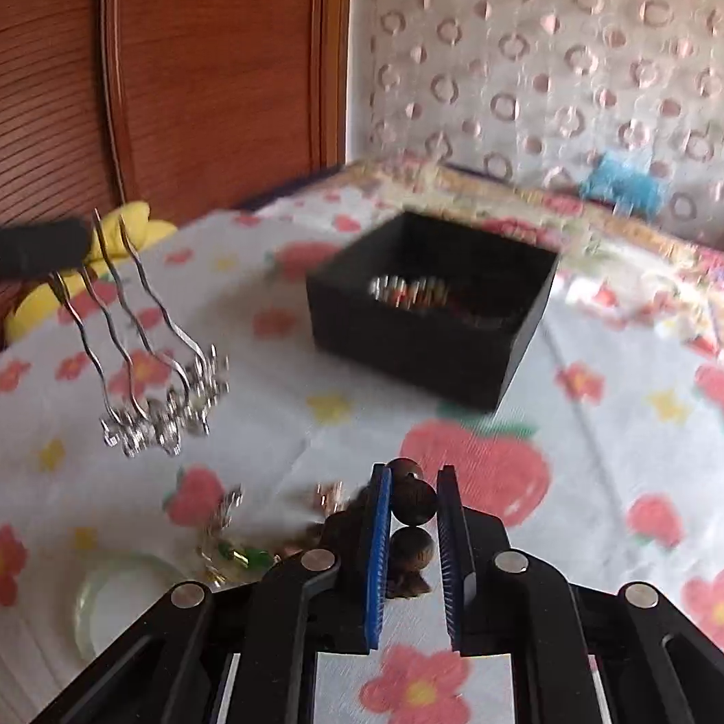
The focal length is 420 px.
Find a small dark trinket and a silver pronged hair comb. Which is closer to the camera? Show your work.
Small dark trinket: at (414, 501), depth ≈ 10.8 cm
Silver pronged hair comb: at (135, 425), depth ≈ 14.2 cm
Comparison: 10.8 < 14.2
Closer: small dark trinket
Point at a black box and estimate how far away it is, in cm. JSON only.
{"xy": [467, 362], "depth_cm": 22.0}
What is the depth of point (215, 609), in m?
0.066
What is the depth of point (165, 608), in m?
0.059
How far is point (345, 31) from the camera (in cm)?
166.7
